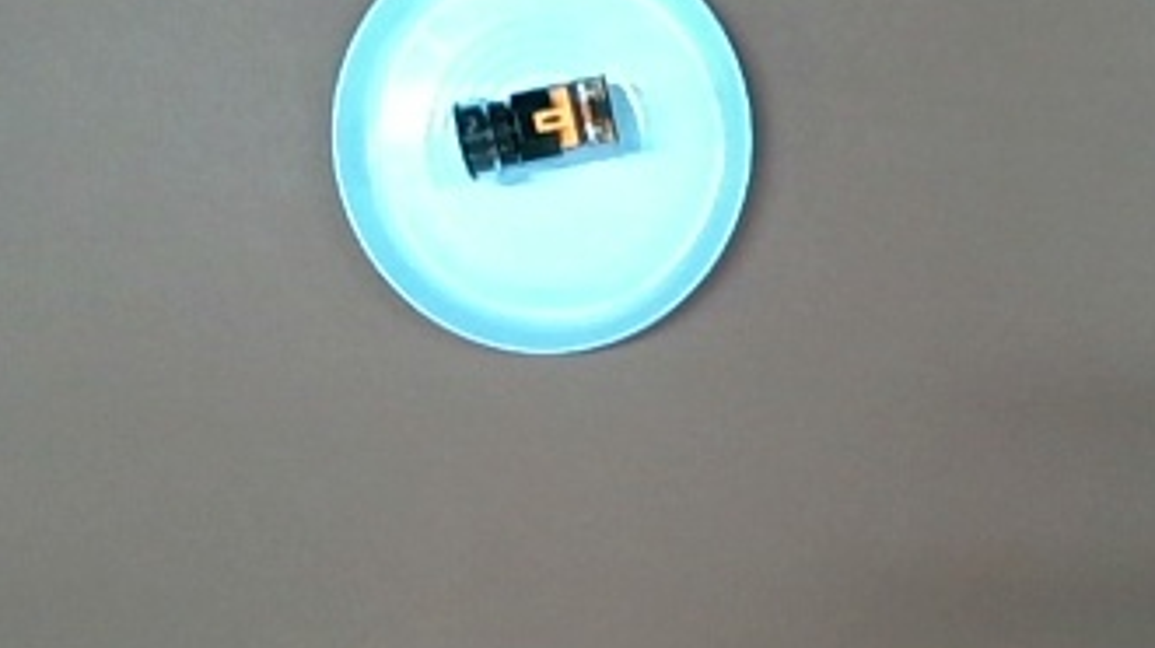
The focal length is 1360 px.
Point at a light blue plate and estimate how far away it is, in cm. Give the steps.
Position in the image: (558, 260)
Edges: (334, 136), (750, 136)
Apparent size = 750 - 334 = 416 px
True size ≈ 18.3 cm
Distance = focal length × true size / apparent size = 1360 × 18.3 / 416 = 59.8 cm
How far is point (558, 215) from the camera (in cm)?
60.9
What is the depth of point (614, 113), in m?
0.595
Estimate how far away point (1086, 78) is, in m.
0.596
